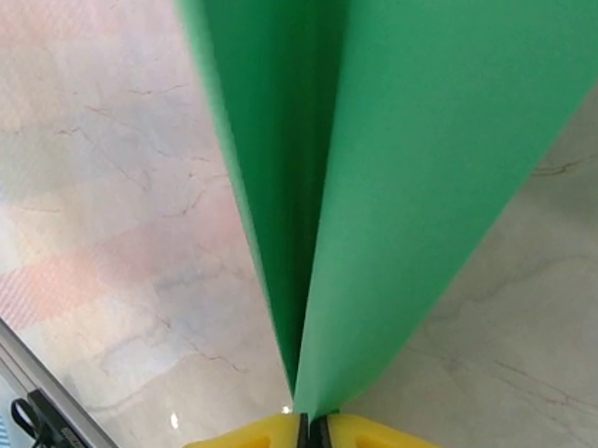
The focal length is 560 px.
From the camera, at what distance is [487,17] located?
0.098m

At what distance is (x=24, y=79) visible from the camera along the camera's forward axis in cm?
30.1

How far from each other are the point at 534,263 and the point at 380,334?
0.130 ft

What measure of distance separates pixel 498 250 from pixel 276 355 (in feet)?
0.347

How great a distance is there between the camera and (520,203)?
118mm

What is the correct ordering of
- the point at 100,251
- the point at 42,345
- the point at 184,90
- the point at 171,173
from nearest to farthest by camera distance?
the point at 184,90 < the point at 171,173 < the point at 100,251 < the point at 42,345

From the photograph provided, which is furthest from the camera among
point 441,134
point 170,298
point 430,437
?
point 170,298

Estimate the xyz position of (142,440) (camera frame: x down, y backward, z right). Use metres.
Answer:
(0.136, -0.350, -0.098)

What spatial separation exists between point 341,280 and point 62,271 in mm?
300

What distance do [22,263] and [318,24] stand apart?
0.373 meters

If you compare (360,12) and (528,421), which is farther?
(528,421)

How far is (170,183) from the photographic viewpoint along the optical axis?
0.732 feet

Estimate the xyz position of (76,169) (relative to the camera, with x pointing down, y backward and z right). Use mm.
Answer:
(-28, -290, -115)

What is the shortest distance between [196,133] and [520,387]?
0.132m

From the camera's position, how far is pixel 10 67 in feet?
1.024

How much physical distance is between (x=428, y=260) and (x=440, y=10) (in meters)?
0.046

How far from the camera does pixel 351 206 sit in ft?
0.344

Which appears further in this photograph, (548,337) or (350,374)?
(548,337)

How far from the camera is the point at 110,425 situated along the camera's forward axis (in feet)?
1.279

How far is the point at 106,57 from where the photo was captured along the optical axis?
0.754 ft

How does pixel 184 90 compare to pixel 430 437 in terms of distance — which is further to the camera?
pixel 184 90

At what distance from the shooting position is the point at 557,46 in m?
0.098

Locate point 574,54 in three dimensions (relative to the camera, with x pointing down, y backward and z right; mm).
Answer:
(-30, -98, 48)
